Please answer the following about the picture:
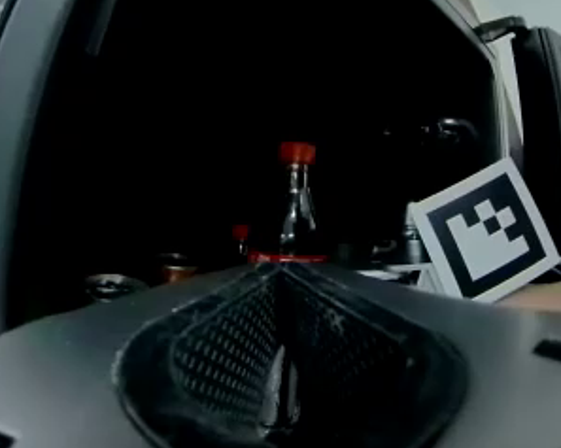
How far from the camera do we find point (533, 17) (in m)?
0.883

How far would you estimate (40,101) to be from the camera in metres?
0.052

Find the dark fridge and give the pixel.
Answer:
(16, 31)

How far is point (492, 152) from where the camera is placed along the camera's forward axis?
23.6 cm

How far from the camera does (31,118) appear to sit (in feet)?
0.171

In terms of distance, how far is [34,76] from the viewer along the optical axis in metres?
0.050
